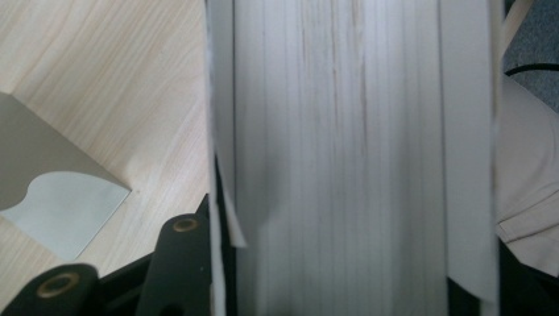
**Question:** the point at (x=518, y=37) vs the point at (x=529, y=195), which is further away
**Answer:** The point at (x=518, y=37).

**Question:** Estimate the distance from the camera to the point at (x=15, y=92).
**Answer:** 0.250 m.

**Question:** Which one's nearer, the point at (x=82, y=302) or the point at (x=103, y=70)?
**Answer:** The point at (x=82, y=302).

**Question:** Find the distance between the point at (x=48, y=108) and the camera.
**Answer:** 0.252 m.

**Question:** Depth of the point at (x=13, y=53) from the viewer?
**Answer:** 0.250 m.

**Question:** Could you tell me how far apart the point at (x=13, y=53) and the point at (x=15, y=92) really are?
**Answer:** 0.035 m.

